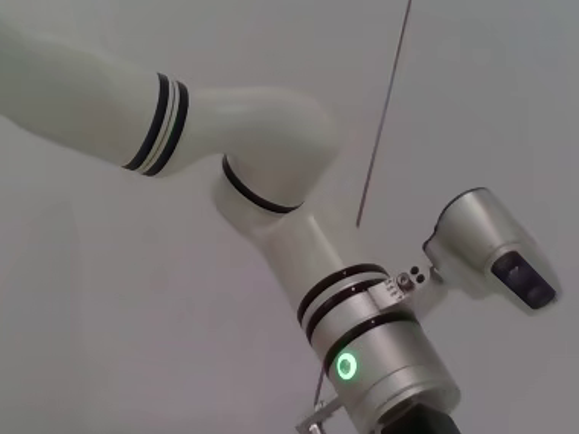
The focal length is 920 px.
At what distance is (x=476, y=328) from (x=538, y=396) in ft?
0.26

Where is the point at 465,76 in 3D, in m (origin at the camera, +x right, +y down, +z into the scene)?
(0.141, -0.112, 0.734)

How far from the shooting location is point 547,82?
2.424 feet

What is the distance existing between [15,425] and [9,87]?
39.7 centimetres

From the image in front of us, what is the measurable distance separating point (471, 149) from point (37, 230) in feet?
1.15

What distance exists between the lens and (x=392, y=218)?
74.1cm

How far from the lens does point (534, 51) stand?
0.73 meters

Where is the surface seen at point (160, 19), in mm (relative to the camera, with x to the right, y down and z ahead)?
(-98, -152, 715)

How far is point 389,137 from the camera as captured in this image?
734 mm

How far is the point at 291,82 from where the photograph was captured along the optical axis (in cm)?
72.5

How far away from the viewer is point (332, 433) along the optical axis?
0.77m

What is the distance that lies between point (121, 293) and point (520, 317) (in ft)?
1.07

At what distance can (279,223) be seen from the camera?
544mm

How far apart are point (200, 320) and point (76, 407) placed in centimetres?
11.9

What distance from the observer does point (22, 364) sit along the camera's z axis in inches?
29.09

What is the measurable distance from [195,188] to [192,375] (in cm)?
15.2

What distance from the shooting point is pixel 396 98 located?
0.73 metres

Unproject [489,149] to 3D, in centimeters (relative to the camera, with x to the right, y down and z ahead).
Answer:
(16.2, -5.4, 74.2)
